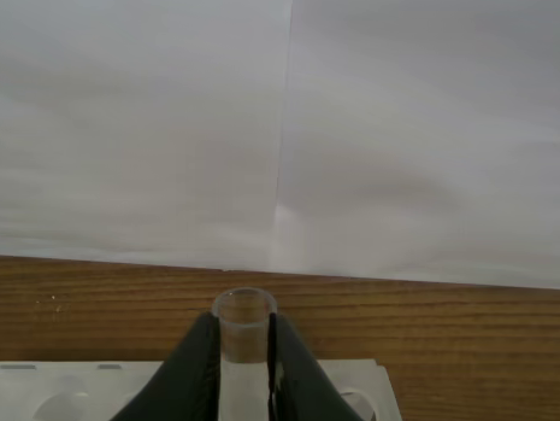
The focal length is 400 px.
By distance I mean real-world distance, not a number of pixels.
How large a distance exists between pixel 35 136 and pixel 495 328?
31.2 centimetres

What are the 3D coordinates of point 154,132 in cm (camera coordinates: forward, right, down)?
(22.6, -7.4, -4.6)

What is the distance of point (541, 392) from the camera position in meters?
0.231

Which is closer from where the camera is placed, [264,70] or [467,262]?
[264,70]

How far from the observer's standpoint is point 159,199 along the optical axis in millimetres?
252

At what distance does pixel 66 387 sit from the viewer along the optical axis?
11.2 centimetres

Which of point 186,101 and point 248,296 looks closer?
point 186,101

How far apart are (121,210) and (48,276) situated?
0.257 ft

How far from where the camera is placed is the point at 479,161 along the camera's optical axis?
9.43 inches

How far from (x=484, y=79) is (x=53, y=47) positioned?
0.225 meters

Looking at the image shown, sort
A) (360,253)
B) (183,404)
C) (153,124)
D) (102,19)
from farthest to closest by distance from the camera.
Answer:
(360,253) → (153,124) → (102,19) → (183,404)

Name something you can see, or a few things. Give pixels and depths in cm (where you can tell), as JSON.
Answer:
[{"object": "white wall", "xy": [222, 115], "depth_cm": 22.0}, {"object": "upright clear test tube", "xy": [245, 310]}]

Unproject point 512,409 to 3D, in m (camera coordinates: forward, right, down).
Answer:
(0.222, 0.124, 0.107)

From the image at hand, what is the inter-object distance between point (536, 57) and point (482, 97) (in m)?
0.028

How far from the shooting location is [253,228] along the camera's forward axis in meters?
0.265

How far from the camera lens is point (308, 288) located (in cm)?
27.9

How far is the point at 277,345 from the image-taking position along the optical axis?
84 millimetres

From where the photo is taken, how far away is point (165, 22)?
0.192 meters
